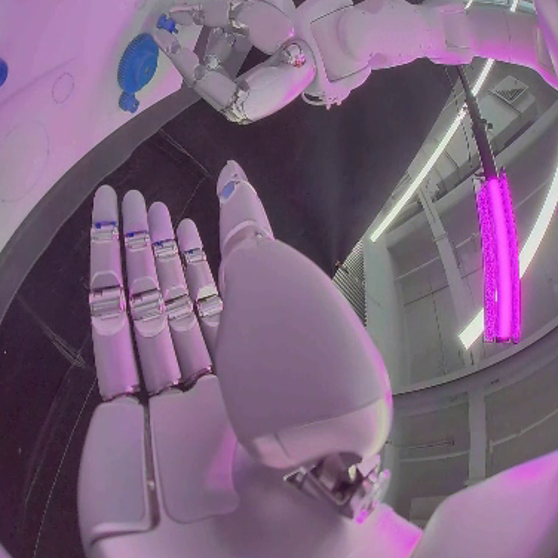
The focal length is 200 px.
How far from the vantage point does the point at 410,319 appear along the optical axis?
238.1 cm

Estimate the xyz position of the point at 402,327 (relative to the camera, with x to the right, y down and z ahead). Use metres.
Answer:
(1.623, 0.528, 2.366)

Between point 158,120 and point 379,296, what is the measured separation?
2.249 m

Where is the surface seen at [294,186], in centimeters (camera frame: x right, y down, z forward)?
(8.3, -36.5, 94.7)

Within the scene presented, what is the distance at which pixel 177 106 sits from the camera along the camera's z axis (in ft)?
1.054

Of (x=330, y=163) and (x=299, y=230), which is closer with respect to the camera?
(x=330, y=163)

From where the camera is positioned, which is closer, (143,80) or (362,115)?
(143,80)

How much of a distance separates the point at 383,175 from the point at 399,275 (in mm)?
2120

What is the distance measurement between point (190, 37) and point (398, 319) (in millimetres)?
2765

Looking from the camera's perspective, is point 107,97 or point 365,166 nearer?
point 107,97

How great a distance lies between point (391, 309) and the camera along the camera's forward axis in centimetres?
222.2

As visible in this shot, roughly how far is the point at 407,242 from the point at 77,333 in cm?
346.3

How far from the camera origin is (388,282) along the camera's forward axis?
2380mm

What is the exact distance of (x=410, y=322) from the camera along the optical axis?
236.9cm

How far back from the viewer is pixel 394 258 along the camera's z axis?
9.262 feet

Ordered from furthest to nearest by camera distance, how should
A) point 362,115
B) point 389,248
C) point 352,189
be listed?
point 389,248
point 352,189
point 362,115

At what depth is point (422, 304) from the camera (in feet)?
7.469

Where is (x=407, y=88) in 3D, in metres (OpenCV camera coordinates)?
(0.668, -0.720, 0.702)

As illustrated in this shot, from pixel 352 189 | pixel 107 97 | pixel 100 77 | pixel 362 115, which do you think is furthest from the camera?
pixel 352 189

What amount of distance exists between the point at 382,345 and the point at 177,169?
6.757 feet

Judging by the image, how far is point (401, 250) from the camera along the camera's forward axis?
2740 millimetres

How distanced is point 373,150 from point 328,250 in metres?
0.510

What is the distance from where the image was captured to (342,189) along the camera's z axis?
3.186ft
